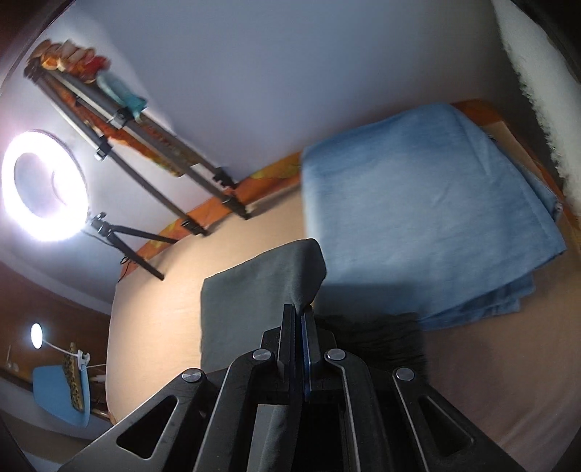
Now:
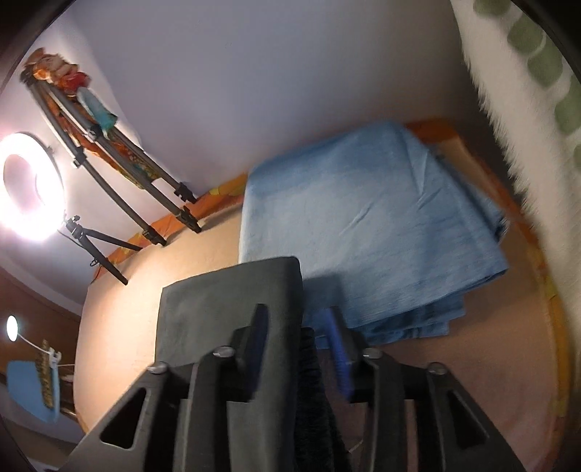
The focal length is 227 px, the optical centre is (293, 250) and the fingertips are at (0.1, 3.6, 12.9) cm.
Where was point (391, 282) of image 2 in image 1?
[478, 262]
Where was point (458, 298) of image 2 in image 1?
[529, 276]
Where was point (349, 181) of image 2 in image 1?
[420, 161]
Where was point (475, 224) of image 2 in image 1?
[537, 207]
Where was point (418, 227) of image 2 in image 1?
[495, 208]
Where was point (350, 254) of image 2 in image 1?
[438, 235]
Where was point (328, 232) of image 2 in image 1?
[410, 213]
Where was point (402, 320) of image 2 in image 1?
[486, 299]
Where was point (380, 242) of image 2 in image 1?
[464, 223]
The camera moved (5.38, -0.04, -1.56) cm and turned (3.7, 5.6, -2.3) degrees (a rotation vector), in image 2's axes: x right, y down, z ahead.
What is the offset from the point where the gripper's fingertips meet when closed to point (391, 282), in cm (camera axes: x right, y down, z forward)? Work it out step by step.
Match in image 1: (478, 262)
Lens distortion: too large to triangulate
Depth by eye: about 15.3 cm
Right of the camera: about 7.1 cm
Down from the camera: about 2.3 cm
From the fingertips = (right, down, depth) - fingertips = (7.1, 2.3, 15.3) - (0.1, 3.6, 12.9) = (7.0, -1.3, 2.4) cm
Is that point where the fingertips would close? no
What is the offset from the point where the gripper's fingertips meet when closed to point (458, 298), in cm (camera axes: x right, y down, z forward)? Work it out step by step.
Match in image 1: (529, 276)
Lens distortion: too large to triangulate
Depth by eye: about 13.8 cm
Right of the camera: about 12.7 cm
Down from the camera: about 3.7 cm
From the fingertips = (right, down, depth) - fingertips = (12.7, 3.7, 13.8) - (0.1, 3.6, 12.9) = (12.6, 0.1, 0.9) cm
Is that point where the fingertips would close? no
